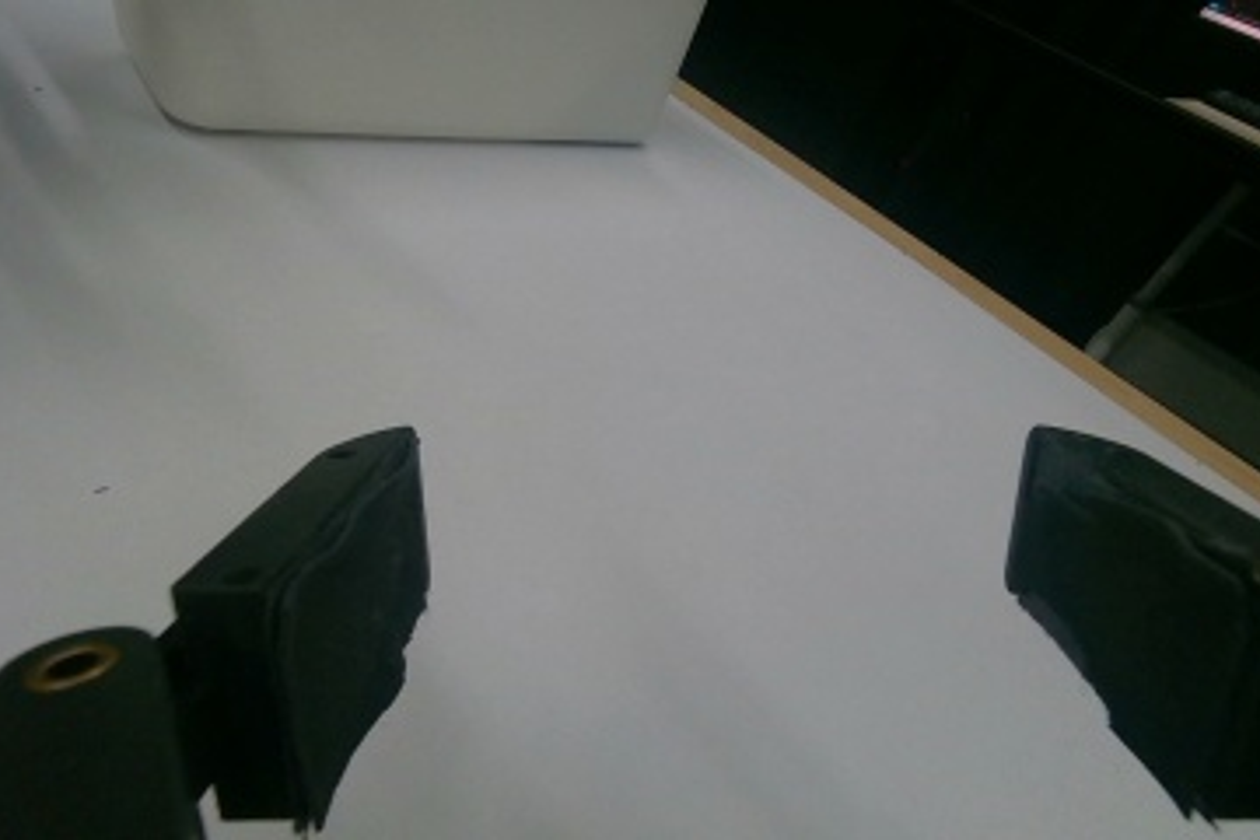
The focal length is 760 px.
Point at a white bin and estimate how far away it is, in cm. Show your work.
Position in the image: (407, 68)
Endpoints: (141, 71), (673, 71)
Apparent size = 673 − 141 = 532 px
Physical size ≈ 26.0 cm
Distance from the camera = focal length × physical size ÷ apparent size = 760 × 26.0 ÷ 532 = 37.1 cm
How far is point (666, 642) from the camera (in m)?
0.205
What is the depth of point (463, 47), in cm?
35.2
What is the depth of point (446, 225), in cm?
32.6
